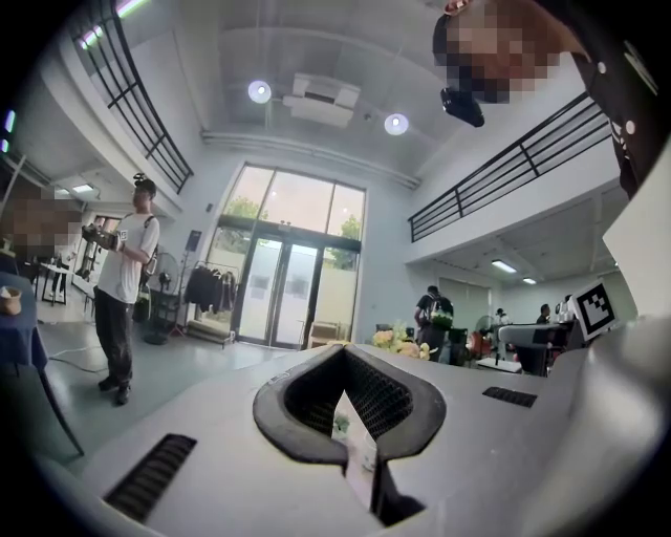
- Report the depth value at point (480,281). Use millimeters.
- I'd estimate 4414 millimeters.
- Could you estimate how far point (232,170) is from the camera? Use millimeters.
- 3040 millimeters from the camera.
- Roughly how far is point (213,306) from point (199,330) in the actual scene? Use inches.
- The distance is about 29.6 inches.
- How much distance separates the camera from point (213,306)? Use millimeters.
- Point (213,306) sits about 2244 millimeters away.
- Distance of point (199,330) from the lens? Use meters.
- The depth is 2.325 meters.
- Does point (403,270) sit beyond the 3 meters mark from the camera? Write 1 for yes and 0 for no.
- 1
